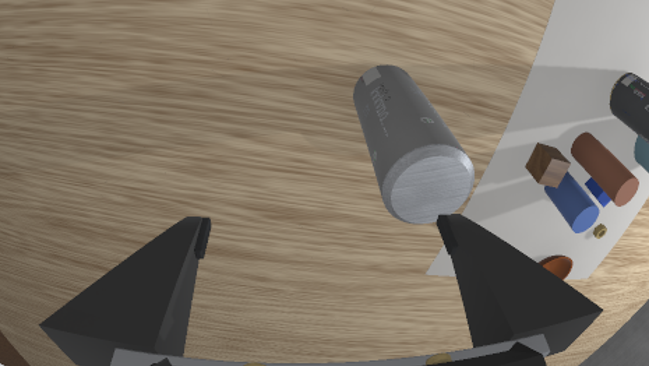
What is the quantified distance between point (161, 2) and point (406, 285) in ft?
1.377

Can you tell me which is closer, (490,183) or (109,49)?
(109,49)

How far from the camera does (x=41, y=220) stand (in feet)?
1.195

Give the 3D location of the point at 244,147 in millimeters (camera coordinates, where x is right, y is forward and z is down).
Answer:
(-71, 319, -32)

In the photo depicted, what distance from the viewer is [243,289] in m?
0.443

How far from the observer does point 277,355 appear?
1.828ft

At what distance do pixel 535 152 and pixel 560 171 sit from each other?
0.033 meters

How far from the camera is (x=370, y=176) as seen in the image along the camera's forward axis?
34.5 centimetres

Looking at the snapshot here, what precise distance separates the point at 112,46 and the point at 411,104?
24.2cm

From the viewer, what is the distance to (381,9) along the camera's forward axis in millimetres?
252

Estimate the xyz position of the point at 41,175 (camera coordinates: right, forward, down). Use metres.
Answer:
(-0.322, 0.323, -0.004)

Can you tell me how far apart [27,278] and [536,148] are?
2.445 ft

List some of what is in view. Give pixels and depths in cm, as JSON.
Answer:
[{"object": "can", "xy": [411, 147], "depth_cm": 17.9}, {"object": "cylinder", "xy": [605, 169], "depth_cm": 28.6}, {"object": "block", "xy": [547, 165], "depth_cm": 31.3}, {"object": "nut", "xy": [599, 231], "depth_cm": 41.3}]

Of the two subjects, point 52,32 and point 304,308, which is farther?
point 304,308

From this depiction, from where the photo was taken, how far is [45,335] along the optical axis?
1.859ft

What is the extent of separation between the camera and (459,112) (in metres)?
0.308

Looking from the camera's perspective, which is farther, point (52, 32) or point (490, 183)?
point (490, 183)

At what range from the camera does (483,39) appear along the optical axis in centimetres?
26.8
